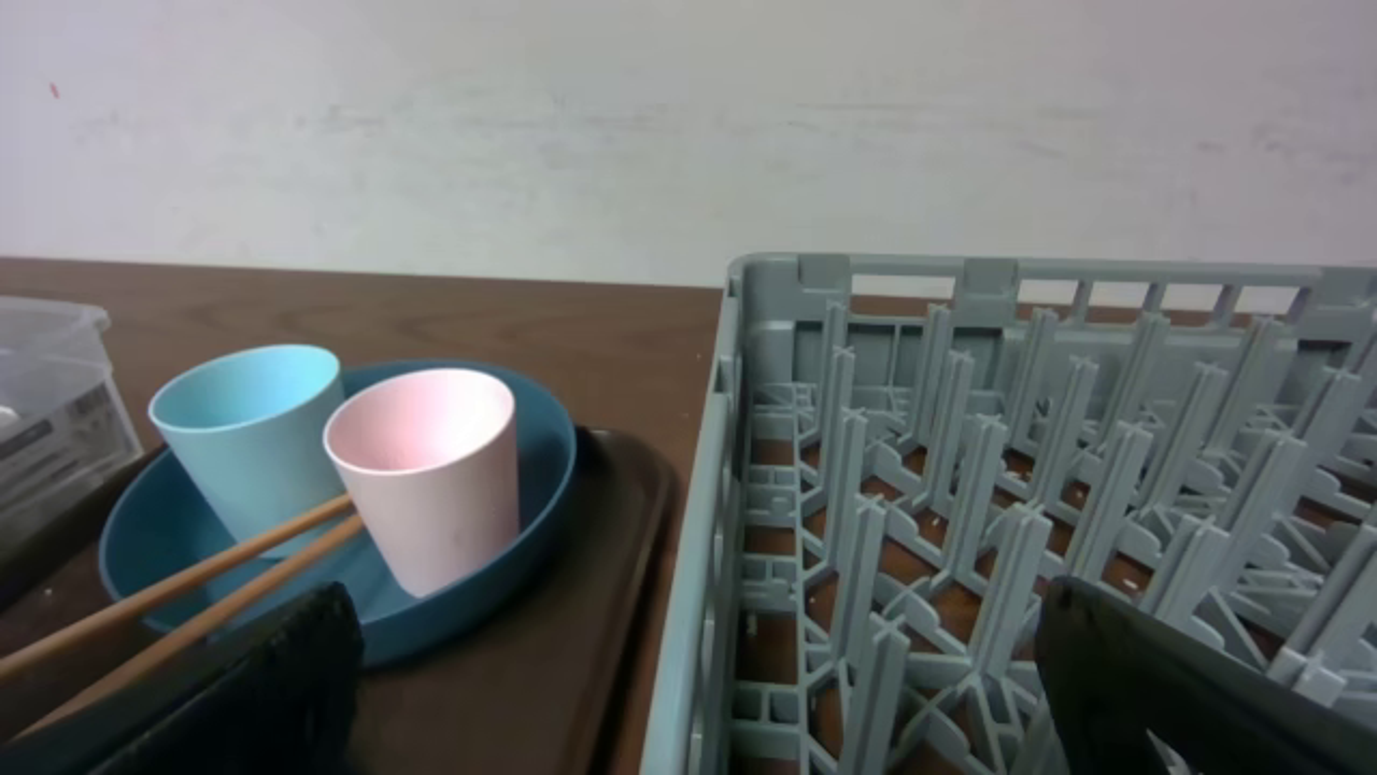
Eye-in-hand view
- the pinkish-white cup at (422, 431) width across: 6.5 cm
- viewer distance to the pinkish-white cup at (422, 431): 31.2 cm
